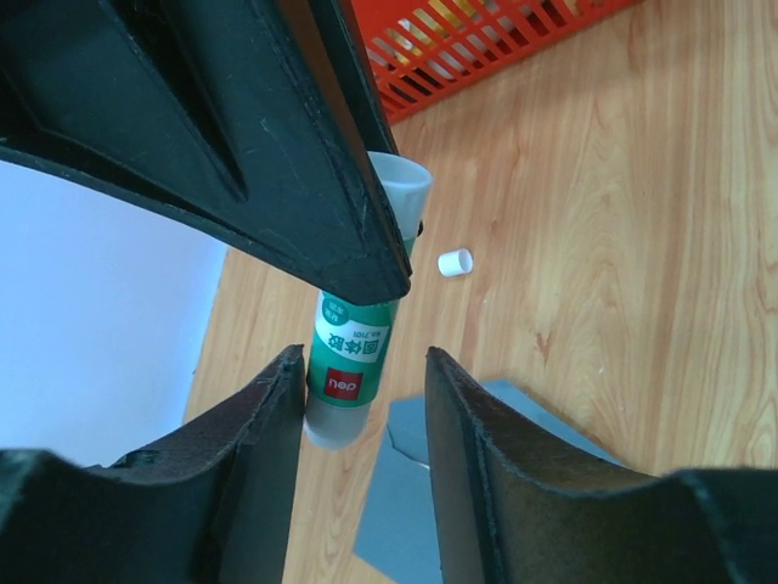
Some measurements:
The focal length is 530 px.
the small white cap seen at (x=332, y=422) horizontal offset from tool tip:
0.8 centimetres to the left
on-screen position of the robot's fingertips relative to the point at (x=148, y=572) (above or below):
above
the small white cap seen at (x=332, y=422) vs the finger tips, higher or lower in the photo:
lower
